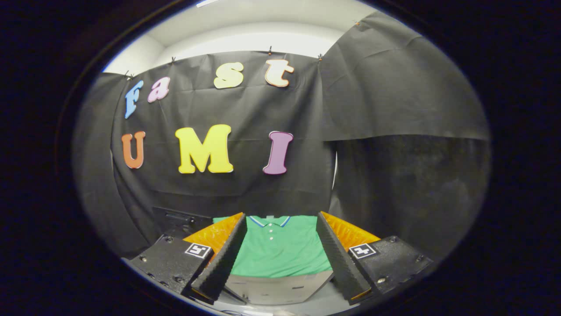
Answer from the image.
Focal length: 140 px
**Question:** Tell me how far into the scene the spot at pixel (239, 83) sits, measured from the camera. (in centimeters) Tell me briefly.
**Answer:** The spot at pixel (239, 83) is at a depth of 66.6 cm.

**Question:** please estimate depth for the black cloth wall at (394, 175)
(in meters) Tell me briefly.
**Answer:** The camera sees the black cloth wall at (394, 175) at a depth of 0.395 m.

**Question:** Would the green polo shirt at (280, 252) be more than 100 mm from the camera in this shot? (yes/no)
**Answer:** yes

